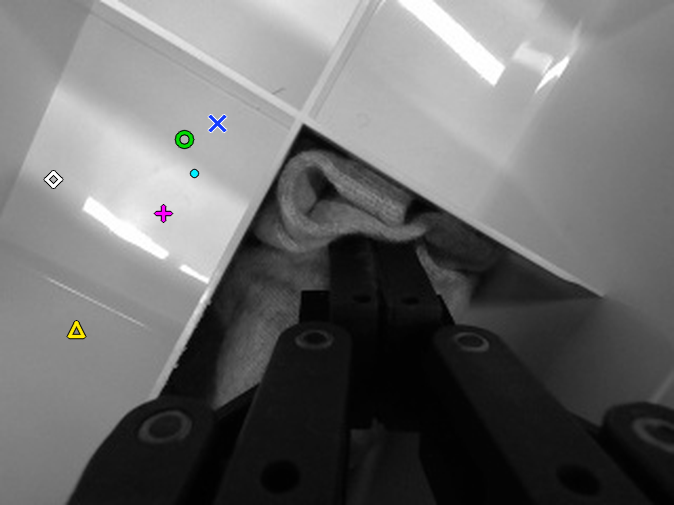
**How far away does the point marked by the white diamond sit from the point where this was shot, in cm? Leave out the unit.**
12.1

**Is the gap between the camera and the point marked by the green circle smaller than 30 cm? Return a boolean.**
true

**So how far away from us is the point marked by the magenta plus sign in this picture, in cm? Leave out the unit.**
12.5

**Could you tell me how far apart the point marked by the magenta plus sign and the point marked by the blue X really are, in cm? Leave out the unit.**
2.9

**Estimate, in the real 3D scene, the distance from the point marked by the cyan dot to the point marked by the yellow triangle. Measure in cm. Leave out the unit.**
5.1

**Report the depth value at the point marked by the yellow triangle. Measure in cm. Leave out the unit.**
11.7

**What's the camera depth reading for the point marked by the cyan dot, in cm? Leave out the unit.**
12.3

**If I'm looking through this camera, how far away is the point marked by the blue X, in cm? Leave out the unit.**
12.0

